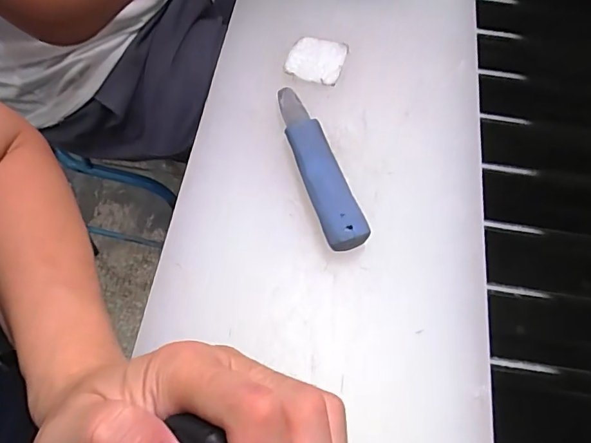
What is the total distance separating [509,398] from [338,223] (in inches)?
7.82

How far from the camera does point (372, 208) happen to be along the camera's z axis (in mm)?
364

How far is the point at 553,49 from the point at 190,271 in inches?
21.36

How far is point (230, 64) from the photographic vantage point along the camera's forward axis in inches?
16.36

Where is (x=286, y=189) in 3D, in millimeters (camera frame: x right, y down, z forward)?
(-8, -26, 372)

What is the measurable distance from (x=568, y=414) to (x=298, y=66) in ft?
1.177

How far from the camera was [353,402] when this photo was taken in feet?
0.968

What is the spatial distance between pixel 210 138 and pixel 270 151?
53 mm

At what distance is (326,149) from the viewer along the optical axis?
1.209 feet

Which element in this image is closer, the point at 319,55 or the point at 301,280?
the point at 301,280

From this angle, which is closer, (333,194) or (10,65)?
(333,194)

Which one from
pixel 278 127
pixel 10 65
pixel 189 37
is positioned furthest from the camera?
pixel 189 37

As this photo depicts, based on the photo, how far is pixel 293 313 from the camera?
0.319 meters

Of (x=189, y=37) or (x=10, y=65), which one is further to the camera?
(x=189, y=37)

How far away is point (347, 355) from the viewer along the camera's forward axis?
305 mm

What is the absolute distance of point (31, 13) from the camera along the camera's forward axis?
371mm

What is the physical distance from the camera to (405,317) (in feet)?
1.058

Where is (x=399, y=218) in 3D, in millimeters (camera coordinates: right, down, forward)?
(83, -2, 367)

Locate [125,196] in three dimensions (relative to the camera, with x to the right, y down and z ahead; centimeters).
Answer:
(-44.2, -6.4, 118.5)

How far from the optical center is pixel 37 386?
23.7cm

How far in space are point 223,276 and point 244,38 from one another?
0.229 m

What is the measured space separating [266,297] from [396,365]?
10.1 cm

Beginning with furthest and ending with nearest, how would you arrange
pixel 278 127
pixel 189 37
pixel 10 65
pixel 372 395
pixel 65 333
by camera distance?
pixel 189 37 → pixel 10 65 → pixel 278 127 → pixel 372 395 → pixel 65 333
